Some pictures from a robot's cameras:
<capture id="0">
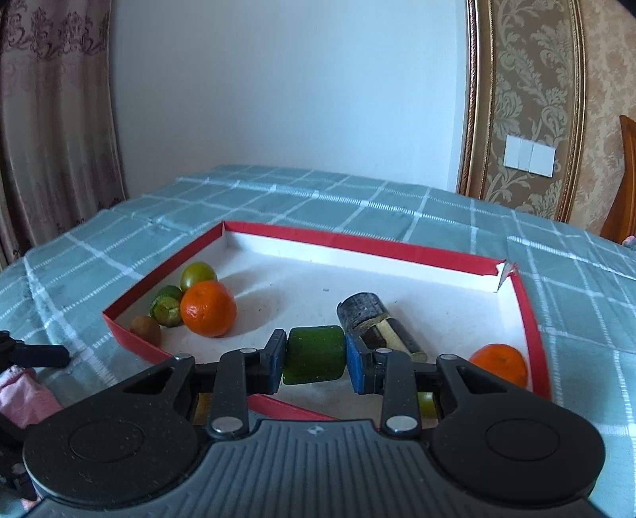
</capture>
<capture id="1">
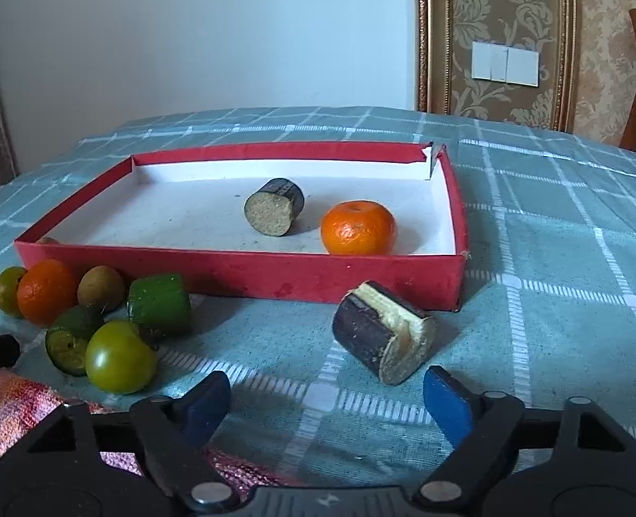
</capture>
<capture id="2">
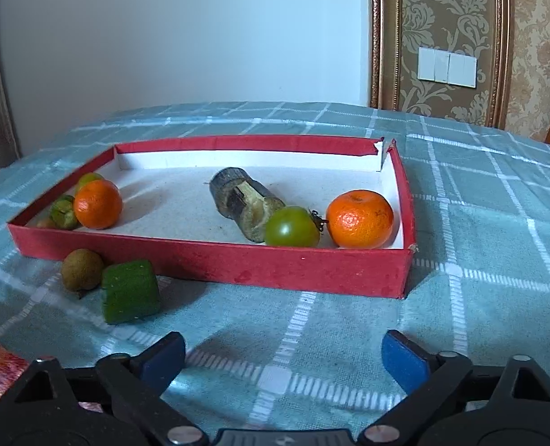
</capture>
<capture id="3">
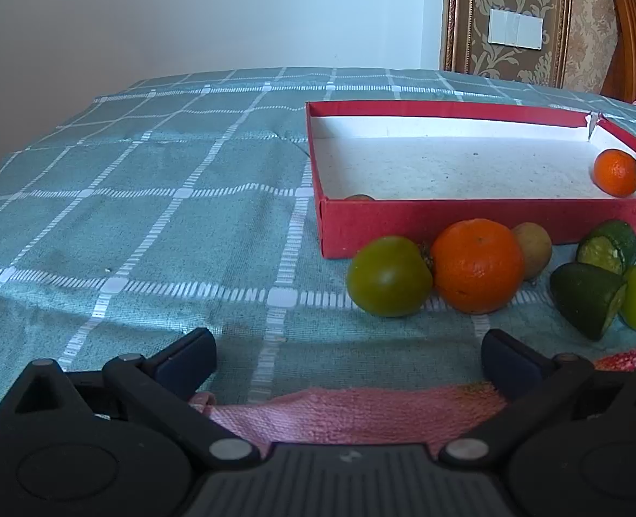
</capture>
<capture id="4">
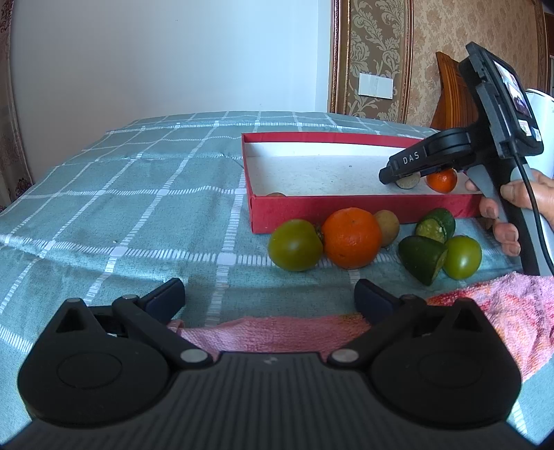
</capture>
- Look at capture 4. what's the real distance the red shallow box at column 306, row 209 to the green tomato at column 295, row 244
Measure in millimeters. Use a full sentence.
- The green tomato at column 295, row 244 lies at a distance from the red shallow box at column 306, row 209 of about 44 millimeters.
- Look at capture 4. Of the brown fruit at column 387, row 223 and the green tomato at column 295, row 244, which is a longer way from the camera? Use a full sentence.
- Between the brown fruit at column 387, row 223 and the green tomato at column 295, row 244, the object deeper in the scene is the brown fruit.
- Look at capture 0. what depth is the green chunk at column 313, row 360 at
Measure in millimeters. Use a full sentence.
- The camera sees the green chunk at column 313, row 360 at a depth of 131 millimeters.
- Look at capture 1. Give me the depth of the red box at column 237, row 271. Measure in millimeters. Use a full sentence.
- The red box at column 237, row 271 sits 202 millimeters from the camera.
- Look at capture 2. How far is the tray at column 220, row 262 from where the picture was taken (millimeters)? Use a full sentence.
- The estimated depth of the tray at column 220, row 262 from the camera is 186 millimeters.
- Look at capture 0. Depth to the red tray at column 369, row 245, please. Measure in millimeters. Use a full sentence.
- The estimated depth of the red tray at column 369, row 245 from the camera is 291 millimeters.
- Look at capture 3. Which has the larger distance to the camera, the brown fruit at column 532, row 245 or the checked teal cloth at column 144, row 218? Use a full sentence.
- Between the brown fruit at column 532, row 245 and the checked teal cloth at column 144, row 218, the object deeper in the scene is the checked teal cloth.
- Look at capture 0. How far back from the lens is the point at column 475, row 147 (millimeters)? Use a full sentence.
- Relative to the camera, the point at column 475, row 147 sits at a depth of 653 millimeters.
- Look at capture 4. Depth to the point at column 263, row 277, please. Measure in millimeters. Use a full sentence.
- From the lens, the point at column 263, row 277 is about 167 millimeters away.
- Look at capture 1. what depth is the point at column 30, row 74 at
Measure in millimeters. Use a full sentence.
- Measured from the camera, the point at column 30, row 74 is 840 millimeters away.
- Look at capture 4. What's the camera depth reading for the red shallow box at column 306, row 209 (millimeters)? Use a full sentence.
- From where the picture was taken, the red shallow box at column 306, row 209 is about 193 millimeters away.
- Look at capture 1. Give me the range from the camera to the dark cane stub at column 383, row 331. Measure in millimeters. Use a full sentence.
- The z-distance from the camera to the dark cane stub at column 383, row 331 is 152 millimeters.
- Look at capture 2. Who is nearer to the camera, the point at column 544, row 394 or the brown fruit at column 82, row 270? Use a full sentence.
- Between the point at column 544, row 394 and the brown fruit at column 82, row 270, the one closer to the camera is the point at column 544, row 394.
